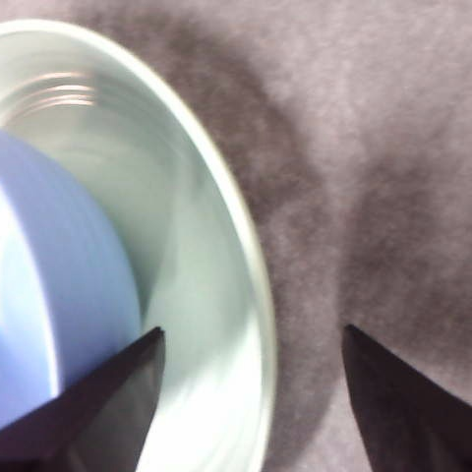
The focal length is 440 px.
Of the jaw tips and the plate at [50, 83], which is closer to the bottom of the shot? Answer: the jaw tips
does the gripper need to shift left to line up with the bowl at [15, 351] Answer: yes
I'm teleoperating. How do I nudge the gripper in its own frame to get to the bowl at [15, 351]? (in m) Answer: 0.083 meters left / 0.021 meters down / 0.025 meters forward
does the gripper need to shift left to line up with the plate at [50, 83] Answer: yes
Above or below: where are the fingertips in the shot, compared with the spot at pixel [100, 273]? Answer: below
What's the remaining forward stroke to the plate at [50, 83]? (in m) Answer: roughly 0.067 meters
